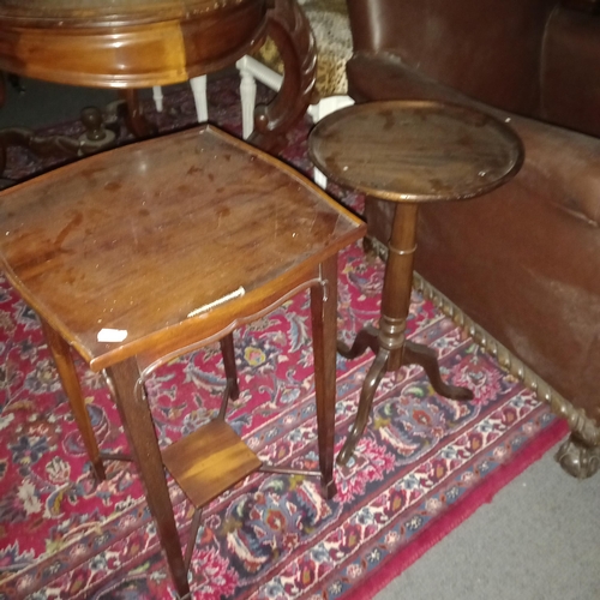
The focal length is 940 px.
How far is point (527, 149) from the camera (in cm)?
170.7
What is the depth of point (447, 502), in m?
1.901
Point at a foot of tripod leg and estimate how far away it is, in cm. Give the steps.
Pixel: (433, 371)
Opposite edges: (405, 343), (468, 400)
Size in the image = √((468 - 405)² + (400 - 343)²) = 85 px
Real size ≈ 18.5 cm
Depth = focal length · real size / size in the image = 940 · 18.5 / 85 = 204.6 cm
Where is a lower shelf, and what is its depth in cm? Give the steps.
Pixel: (209, 462)
Opposite edges: (172, 474), (250, 449)
Size in the image = √((250 - 172)² + (474 - 449)²) = 82 px
Real size ≈ 16.0 cm
Depth = focal length · real size / size in the image = 940 · 16.0 / 82 = 183.4 cm
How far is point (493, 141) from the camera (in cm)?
170.6
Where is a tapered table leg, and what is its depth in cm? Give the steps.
Pixel: (75, 395)
Opposite edges: (42, 319), (102, 480)
Size in the image = √((102 - 42)² + (480 - 319)²) = 172 px
Real size ≈ 32.2 cm
Depth = focal length · real size / size in the image = 940 · 32.2 / 172 = 176.0 cm
